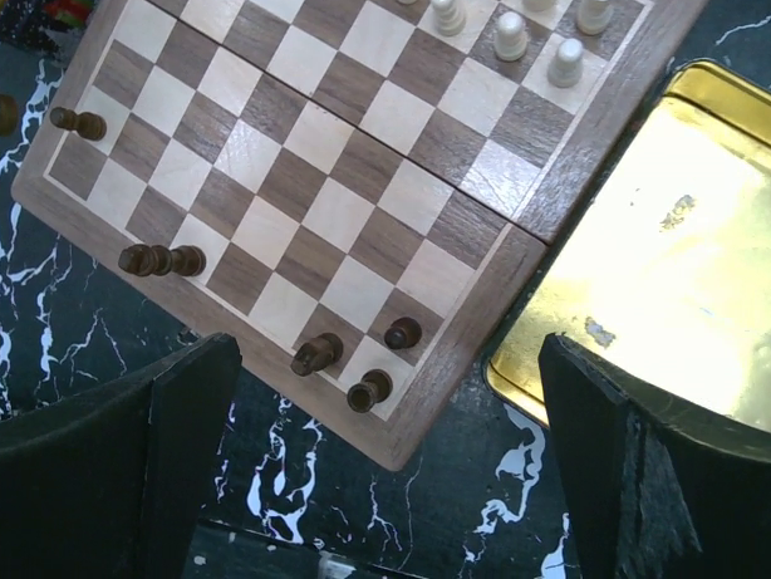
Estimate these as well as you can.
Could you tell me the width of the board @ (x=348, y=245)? 0.142 metres.
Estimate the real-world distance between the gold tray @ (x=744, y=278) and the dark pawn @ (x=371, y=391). 0.192 metres.
